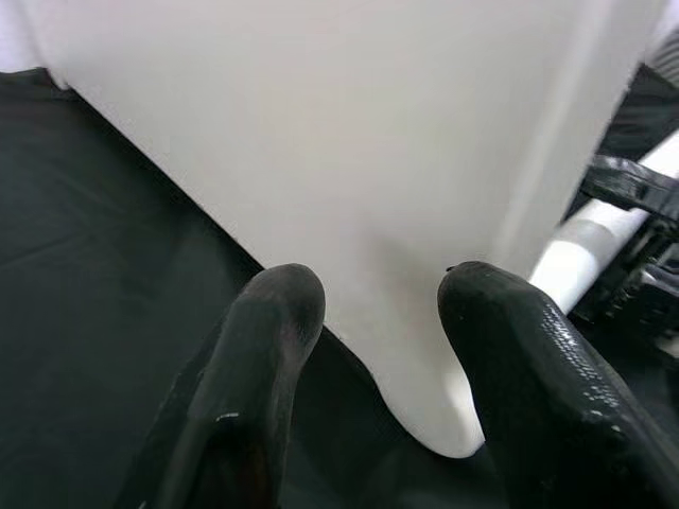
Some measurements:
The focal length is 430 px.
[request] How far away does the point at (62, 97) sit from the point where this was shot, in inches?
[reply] 16.3 in
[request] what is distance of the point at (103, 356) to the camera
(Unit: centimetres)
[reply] 21.1 cm
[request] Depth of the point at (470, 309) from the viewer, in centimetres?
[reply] 8.2 cm
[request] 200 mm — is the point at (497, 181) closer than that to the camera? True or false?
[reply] True
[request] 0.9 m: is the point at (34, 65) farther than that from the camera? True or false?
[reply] False
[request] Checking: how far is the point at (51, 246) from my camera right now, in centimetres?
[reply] 26.6 cm
